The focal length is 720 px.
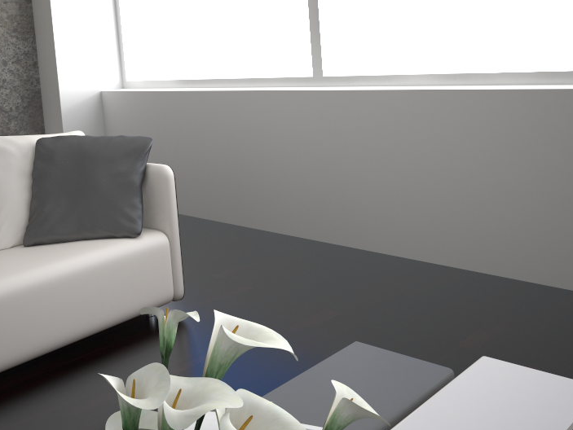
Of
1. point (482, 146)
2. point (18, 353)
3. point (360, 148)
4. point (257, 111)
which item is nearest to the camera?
point (18, 353)

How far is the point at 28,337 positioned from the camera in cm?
266

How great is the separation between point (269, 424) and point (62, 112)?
472 cm

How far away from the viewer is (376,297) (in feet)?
10.8

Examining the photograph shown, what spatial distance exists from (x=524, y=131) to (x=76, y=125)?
341 centimetres

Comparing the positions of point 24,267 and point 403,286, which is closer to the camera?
point 24,267

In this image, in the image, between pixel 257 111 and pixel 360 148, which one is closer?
pixel 360 148

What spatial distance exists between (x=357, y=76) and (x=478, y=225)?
1.09 meters

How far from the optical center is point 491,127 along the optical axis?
3288mm

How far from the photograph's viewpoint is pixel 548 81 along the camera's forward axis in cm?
327

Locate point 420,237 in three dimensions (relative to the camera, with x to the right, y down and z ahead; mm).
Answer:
(670, 106, 3706)

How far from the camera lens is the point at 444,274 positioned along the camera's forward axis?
139 inches

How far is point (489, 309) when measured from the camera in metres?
3.08

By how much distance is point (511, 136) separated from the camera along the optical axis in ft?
10.6

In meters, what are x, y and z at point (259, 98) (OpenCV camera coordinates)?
(-0.16, -0.70, 4.27)

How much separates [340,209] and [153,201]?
124 cm

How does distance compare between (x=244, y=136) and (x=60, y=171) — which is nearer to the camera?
(x=60, y=171)

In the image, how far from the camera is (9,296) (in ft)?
8.47

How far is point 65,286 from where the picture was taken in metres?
2.75

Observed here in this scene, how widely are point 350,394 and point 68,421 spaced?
63.1 inches

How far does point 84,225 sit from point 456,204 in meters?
1.74

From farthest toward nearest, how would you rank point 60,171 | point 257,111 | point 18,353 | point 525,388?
point 257,111 → point 60,171 → point 18,353 → point 525,388

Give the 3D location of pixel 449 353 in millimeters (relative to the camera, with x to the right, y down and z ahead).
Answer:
(581, 488, 2708)
